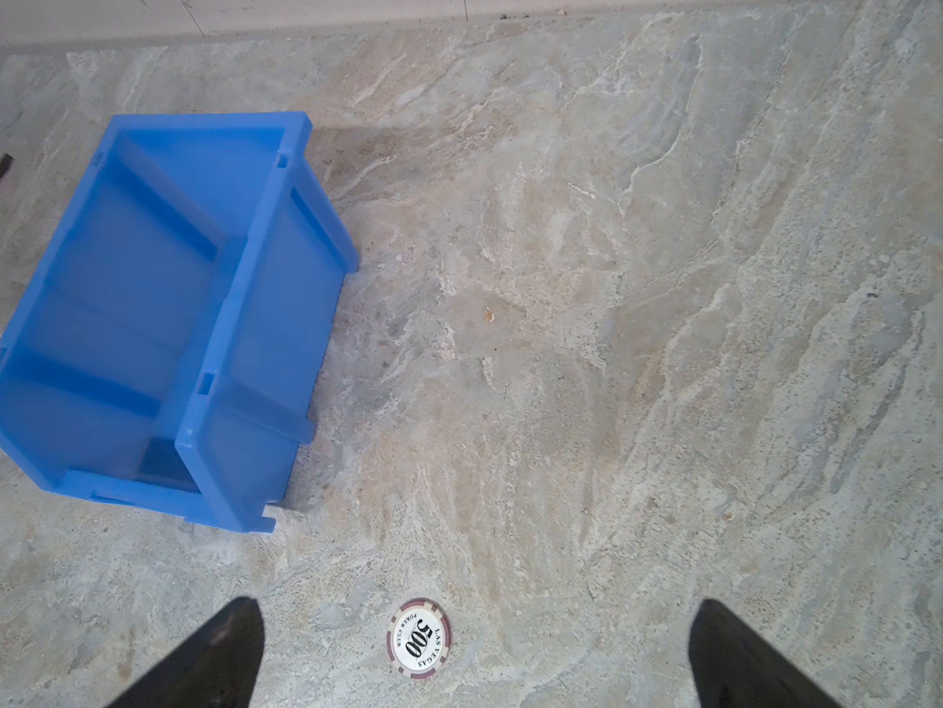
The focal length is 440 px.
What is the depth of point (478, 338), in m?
0.334
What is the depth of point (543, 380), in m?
0.315
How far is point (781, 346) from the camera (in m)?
0.296
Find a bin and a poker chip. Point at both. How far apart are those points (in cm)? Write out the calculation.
Bin: pixel (141, 395), depth: about 34.4 cm
Poker chip: pixel (417, 639), depth: about 27.2 cm
Gap across the image: about 26.1 cm
Depth gap = 34.4 - 27.2 = 7.2 cm
Total distance = sqrt(gap across the image^2 + depth gap^2) = sqrt(26.1^2 + 7.2^2) = 27.1 cm
